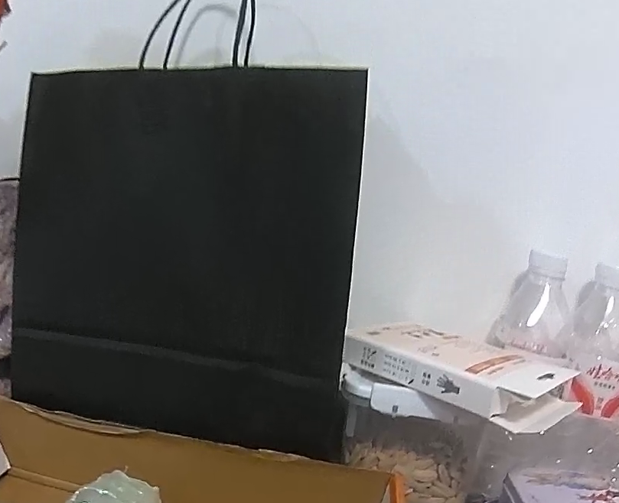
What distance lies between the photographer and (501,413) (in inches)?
12.93

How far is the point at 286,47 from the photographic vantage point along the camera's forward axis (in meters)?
0.46

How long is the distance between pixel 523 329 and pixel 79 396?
0.35 metres

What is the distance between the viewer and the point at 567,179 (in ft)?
1.47

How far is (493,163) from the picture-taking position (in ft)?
1.49

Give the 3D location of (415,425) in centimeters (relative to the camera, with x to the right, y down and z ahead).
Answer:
(7.6, 11.7, 37.9)

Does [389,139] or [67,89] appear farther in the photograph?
[389,139]

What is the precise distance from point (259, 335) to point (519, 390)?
0.17 m

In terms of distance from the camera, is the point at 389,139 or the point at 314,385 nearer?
the point at 314,385

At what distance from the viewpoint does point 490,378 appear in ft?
1.09

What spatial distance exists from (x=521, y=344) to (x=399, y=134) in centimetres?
19.2

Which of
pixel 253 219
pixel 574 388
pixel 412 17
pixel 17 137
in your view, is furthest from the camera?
pixel 17 137

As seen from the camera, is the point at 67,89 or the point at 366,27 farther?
the point at 366,27

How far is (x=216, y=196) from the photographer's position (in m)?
0.37

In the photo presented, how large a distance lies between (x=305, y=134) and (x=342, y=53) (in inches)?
5.75

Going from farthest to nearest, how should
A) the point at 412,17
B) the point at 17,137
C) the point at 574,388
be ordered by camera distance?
the point at 17,137, the point at 412,17, the point at 574,388

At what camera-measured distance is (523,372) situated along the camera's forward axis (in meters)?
0.35

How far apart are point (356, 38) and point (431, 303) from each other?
23.0 centimetres

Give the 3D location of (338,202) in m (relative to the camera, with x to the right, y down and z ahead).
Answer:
(0.018, -0.030, 0.349)

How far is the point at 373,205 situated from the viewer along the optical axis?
470 millimetres

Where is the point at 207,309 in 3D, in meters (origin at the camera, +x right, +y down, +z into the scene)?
(-0.068, 0.039, 0.374)

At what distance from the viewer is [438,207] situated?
0.46 meters

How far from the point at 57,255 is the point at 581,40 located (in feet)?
1.52
